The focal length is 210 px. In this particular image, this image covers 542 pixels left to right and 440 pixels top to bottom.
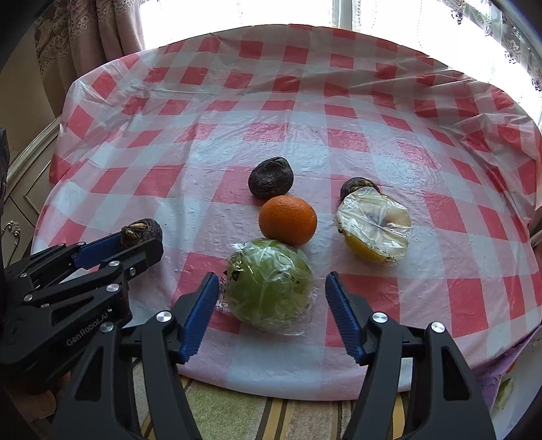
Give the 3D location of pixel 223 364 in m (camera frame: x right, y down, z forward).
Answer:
(-0.031, 0.090, 0.109)

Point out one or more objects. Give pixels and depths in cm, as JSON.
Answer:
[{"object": "orange citrus fruit", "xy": [288, 220], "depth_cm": 13.6}]

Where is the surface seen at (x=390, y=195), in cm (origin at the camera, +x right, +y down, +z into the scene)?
(12.2, -3.0, 19.0)

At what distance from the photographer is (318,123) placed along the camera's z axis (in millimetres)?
284

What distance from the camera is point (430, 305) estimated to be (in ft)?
0.396

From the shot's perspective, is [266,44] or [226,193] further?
[266,44]

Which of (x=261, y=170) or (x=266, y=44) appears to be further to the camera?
(x=266, y=44)

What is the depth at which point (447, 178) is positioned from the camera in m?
0.209

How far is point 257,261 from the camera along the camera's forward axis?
0.373 feet

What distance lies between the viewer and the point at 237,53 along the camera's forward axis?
1.251 feet

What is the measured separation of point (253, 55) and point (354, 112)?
0.968 feet

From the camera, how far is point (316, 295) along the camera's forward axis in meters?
0.136

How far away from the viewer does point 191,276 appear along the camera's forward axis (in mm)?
149

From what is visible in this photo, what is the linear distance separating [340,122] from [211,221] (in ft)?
0.825

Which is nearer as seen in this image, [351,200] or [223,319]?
[223,319]

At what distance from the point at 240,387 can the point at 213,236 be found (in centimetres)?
11.9

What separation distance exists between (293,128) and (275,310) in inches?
9.77

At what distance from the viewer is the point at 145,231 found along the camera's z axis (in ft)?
0.453
